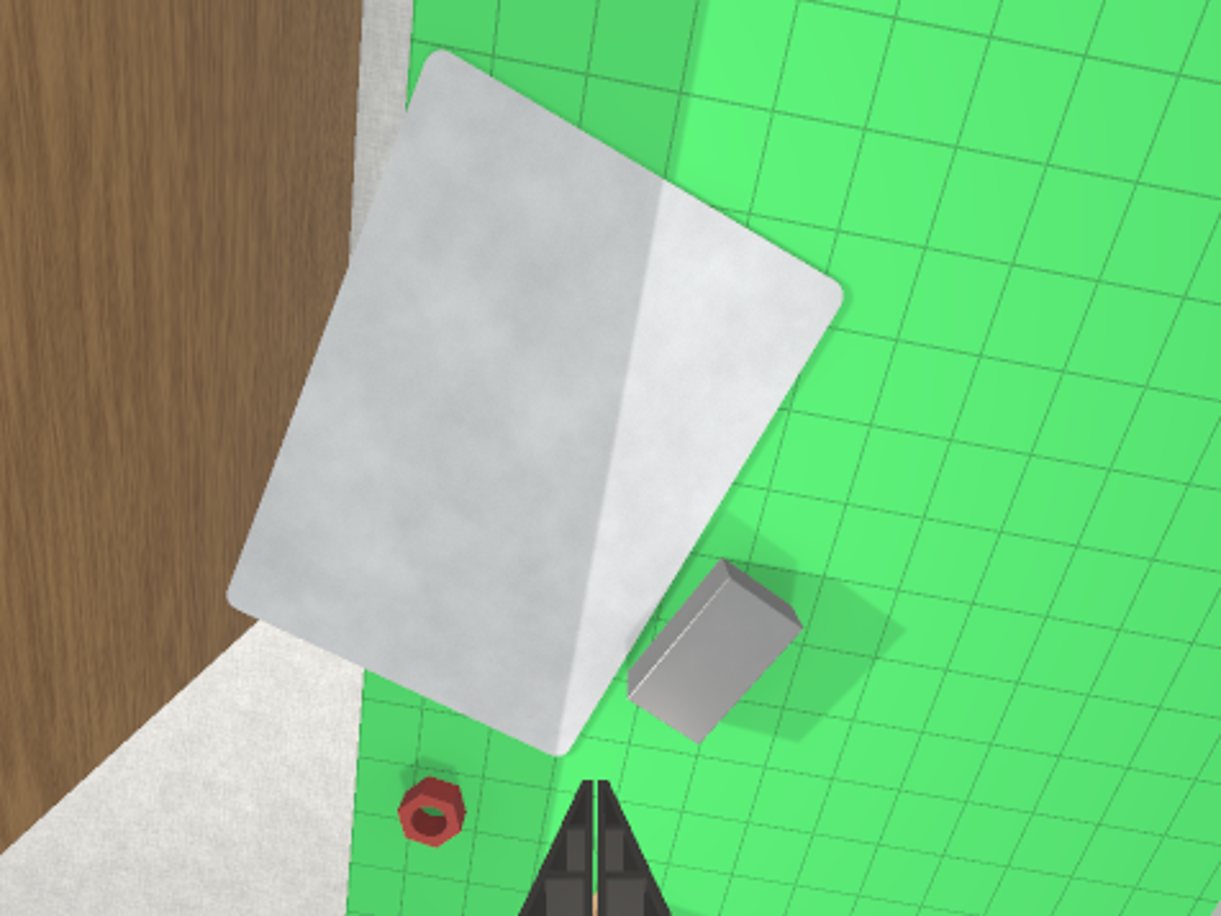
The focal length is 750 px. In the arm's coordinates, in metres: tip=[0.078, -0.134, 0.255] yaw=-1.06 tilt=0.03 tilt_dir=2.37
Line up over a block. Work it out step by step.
Block: pixel (711, 653)
Going straight down, the gripper lands at: (610, 506)
Offset right in the image ≈ 0.060 m
Offset up in the image ≈ -0.077 m
Image right, in the arm's axes = (cos(yaw), sin(yaw)) = (cos(-1.06), sin(-1.06)) = (0.489, -0.872)
Image up, in the arm's axes = (-sin(yaw), cos(yaw)) = (0.872, 0.489)
Move = offset right × image right + offset up × image up = 0.060 × (0.489, -0.872) + (-0.077) × (0.872, 0.489) = (-0.038, -0.090) m
Goal = tip + move = (0.078, -0.134) + (-0.038, -0.090) = (0.040, -0.224) m
Length of the move = √((-0.038)² + (-0.090)²) = 0.098 m
Lined up already (within 0.02 m)? 0.098 ≥ 0.02, so no
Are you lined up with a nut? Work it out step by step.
Nut: pixel (421, 819)
Going straight down, the gripper lands at: (610, 506)
Offset right in the image ≈ -0.126 m
Offset up in the image ≈ -0.221 m
Image right, in the arm's axes = (cos(yaw), sin(yaw)) = (cos(-1.06), sin(-1.06)) = (0.489, -0.872)
Image up, in the arm's axes = (-sin(yaw), cos(yaw)) = (0.872, 0.489)
Move = offset right × image right + offset up × image up = -0.126 × (0.489, -0.872) + (-0.221) × (0.872, 0.489) = (-0.254, 0.002) m
Goal = tip + move = (0.078, -0.134) + (-0.254, 0.002) = (-0.176, -0.132) m
Length of the move = √((-0.254)² + 0.002²) = 0.254 m
Lined up (within 0.02 m)? 0.254 ≥ 0.02, so no
